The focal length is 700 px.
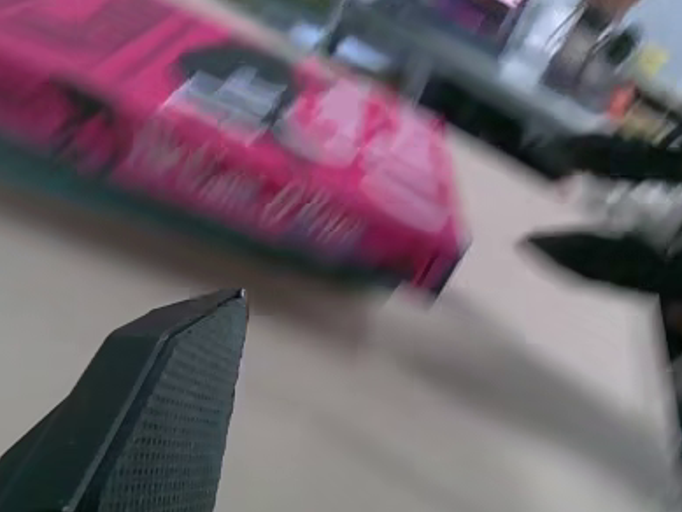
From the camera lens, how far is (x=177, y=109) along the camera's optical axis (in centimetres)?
26.2

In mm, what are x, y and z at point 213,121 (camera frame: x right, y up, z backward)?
(-47, 50, -266)

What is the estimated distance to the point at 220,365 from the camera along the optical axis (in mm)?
93

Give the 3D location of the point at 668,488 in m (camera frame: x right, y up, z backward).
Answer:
(0.149, -0.106, -0.301)

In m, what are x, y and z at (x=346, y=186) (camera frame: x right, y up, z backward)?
(0.002, 0.026, -0.268)

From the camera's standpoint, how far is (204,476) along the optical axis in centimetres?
8.6

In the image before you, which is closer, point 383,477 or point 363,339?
point 383,477

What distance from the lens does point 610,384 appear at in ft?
1.19

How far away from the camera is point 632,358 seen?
1.314ft

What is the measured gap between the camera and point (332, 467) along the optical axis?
0.740 feet

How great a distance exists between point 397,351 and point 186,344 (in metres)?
0.23

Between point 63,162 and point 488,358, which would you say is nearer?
point 63,162

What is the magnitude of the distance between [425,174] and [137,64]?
12.9cm

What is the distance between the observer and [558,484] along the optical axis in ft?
0.88

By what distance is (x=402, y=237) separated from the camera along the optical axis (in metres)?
0.26

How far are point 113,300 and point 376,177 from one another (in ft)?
0.37

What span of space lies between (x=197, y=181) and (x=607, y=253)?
0.17m

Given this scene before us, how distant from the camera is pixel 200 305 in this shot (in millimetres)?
92

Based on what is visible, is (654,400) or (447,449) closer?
(447,449)

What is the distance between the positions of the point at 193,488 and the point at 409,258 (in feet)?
0.63
